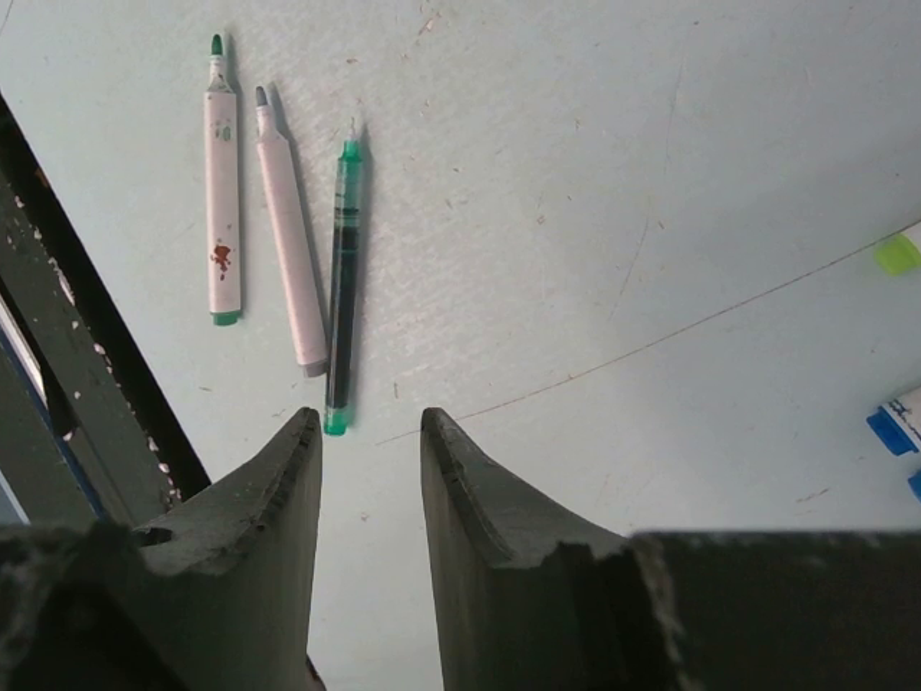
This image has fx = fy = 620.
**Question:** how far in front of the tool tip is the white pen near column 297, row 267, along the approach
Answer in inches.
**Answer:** 3.8 in.

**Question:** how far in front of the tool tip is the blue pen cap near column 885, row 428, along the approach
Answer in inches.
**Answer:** 0.5 in.

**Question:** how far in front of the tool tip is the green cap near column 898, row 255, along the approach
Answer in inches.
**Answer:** 1.7 in.

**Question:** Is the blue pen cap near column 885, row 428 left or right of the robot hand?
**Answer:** Right.

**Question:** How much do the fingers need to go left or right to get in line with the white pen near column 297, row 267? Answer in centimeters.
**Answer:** 2.8 cm to the left.

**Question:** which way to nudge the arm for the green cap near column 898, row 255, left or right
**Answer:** Right.

